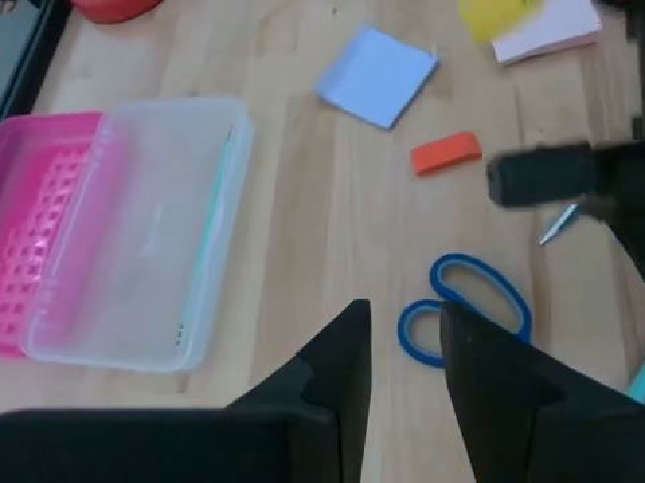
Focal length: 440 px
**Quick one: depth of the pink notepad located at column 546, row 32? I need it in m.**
0.313 metres

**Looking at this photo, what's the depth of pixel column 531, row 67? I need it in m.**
0.318 metres

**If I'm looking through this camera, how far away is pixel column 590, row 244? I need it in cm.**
25.8 centimetres

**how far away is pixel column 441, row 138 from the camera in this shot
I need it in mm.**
320 millimetres

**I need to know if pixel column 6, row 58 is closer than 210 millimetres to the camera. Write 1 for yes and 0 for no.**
0

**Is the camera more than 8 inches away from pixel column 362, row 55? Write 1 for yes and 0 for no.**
1

